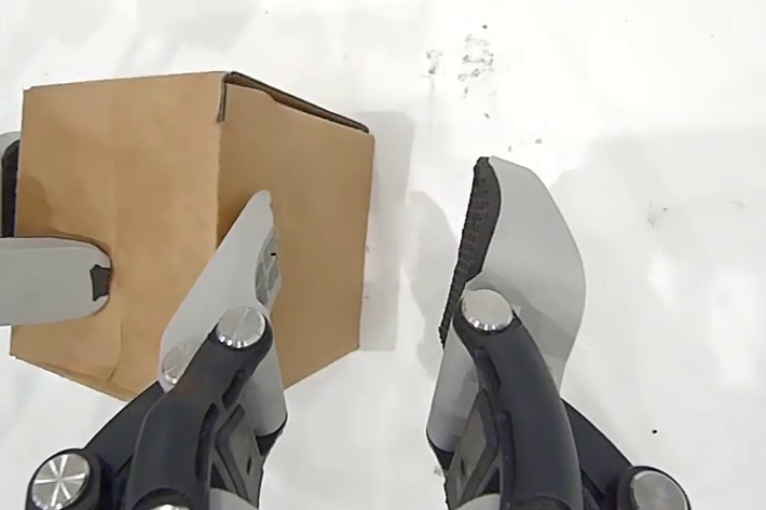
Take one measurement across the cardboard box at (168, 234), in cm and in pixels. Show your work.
True size ≈ 10.8 cm
Edges: (15, 229), (363, 242)
Size in pixels = √((363 - 15)² + (242 - 229)²) = 348 px
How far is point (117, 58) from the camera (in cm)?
25.4
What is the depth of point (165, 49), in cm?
24.2
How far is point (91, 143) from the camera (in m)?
0.142
